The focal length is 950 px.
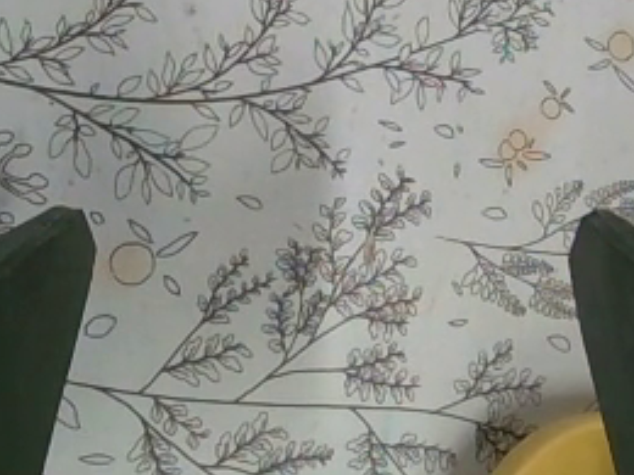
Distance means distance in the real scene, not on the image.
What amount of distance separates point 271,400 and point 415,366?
0.04 m

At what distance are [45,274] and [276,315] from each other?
0.08 metres

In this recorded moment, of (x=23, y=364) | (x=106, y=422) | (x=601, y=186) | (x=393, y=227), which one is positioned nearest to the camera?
(x=23, y=364)

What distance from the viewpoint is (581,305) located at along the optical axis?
0.15 m

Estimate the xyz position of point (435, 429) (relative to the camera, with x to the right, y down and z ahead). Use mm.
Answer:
(27, 44, 224)

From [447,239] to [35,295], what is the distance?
0.383 ft

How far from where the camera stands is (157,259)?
19.8 centimetres

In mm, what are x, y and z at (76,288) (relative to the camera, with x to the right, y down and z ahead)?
(-36, 7, 148)

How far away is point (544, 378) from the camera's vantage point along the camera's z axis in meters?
0.23

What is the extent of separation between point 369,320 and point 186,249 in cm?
4.5

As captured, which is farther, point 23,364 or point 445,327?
point 445,327

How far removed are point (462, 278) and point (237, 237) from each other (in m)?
0.06

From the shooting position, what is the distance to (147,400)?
0.20 metres

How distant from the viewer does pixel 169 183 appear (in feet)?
0.65

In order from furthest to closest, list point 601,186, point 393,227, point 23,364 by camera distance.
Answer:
point 601,186 → point 393,227 → point 23,364

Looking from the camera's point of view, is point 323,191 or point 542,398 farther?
point 542,398

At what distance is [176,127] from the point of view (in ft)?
0.65

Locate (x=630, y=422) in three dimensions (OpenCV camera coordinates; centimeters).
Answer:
(4.1, 2.4, 12.5)

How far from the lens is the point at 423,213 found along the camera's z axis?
22.0 centimetres

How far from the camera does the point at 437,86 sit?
21.9 cm

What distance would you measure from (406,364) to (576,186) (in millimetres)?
62

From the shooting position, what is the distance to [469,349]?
0.23 meters

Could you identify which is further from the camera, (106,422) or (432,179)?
(432,179)
